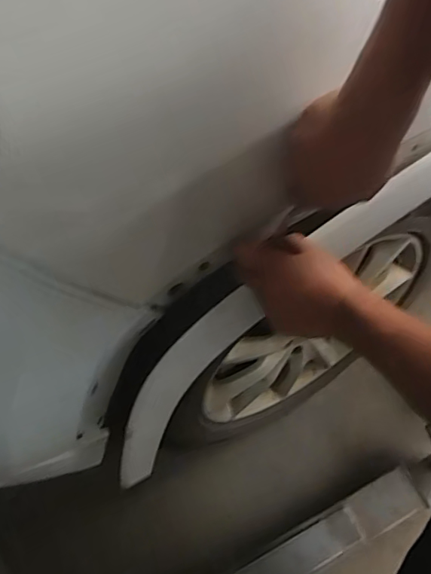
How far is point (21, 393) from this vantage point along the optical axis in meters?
0.552

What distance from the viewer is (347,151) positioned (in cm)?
38.8

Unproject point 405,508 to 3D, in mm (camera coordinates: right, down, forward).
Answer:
(378, 443, 937)

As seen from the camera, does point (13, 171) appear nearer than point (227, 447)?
Yes

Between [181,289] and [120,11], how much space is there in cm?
24.0

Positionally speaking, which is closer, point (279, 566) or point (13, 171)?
point (13, 171)

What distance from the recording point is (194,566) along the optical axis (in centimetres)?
97.2

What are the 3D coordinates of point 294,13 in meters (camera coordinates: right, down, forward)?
(0.071, -0.235, 0.483)

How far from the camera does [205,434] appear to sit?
0.995 metres

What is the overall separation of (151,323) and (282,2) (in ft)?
1.048

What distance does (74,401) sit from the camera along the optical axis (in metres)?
0.627

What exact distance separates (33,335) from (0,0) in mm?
269

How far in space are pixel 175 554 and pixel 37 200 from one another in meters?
0.842

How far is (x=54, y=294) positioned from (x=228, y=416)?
61.8cm

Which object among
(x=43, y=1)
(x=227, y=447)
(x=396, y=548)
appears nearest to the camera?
(x=43, y=1)

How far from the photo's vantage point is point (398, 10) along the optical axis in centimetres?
33.3

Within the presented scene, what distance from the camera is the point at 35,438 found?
66.5 centimetres

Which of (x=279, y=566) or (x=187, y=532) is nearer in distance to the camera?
(x=279, y=566)

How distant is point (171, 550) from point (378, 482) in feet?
1.502

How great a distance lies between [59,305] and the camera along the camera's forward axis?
0.475 m

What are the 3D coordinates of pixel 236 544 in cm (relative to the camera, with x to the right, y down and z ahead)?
(4.6, 55.4, 101.2)

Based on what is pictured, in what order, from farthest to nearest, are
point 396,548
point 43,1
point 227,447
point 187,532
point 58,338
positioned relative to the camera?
point 227,447 > point 187,532 > point 396,548 > point 58,338 > point 43,1

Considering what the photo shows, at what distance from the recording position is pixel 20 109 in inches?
17.76
